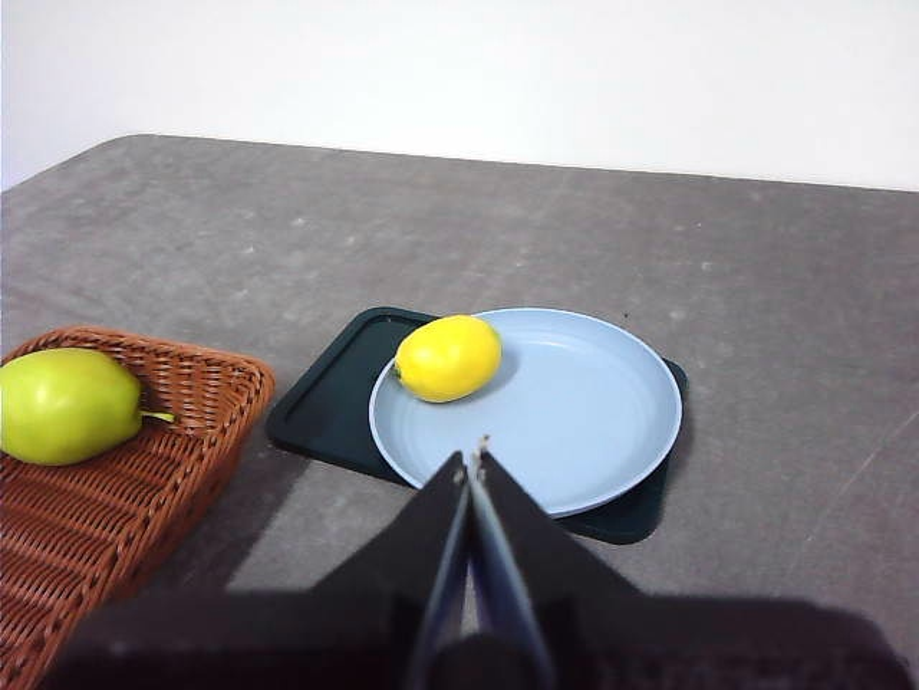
direction to move the wicker basket at 88,528 to reach the light blue plate at 579,410, left or right: right
camera-frame move from the lemon at 448,358 to the black tray at 320,423: 0.09 m left, 0.05 m down and 0.03 m forward
The vertical direction in the picture that takes the wicker basket at 88,528 to the light blue plate at 579,410 is up.
